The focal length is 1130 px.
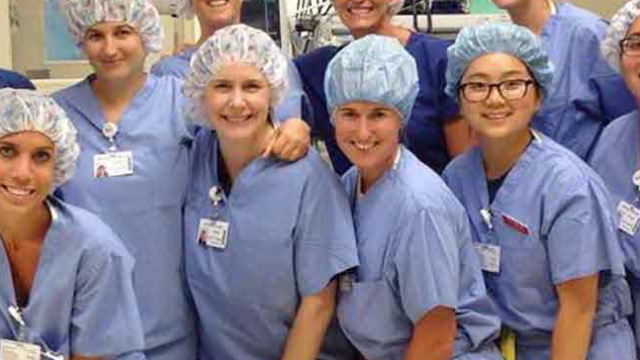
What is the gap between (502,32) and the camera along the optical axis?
216 centimetres

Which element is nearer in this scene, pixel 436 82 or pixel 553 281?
pixel 553 281

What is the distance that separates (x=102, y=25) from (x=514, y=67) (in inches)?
32.0

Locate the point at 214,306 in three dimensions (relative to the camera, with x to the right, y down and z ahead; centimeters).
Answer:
(-21, 25, 225)

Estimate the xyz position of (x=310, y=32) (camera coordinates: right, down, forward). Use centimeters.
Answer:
(-4, -51, 396)

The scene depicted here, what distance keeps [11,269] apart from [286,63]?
0.70 meters

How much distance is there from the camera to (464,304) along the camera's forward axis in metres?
2.17

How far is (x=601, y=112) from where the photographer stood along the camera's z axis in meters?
2.57

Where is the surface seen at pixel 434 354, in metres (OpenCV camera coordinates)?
(0.22, 0.33, 2.13)

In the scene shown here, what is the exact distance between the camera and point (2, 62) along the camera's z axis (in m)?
6.29

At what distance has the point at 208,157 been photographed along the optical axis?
7.50ft

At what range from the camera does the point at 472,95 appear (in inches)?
85.7

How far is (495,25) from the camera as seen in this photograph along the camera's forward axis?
85.3 inches

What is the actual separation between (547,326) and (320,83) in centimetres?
78

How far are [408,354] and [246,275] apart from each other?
35 centimetres

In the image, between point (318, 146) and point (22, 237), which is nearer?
point (22, 237)

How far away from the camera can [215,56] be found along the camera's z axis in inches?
86.1

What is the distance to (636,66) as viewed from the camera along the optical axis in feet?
7.33

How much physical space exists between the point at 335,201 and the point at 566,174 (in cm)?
43

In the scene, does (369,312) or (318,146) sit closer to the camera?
(369,312)

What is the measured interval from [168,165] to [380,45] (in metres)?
0.49
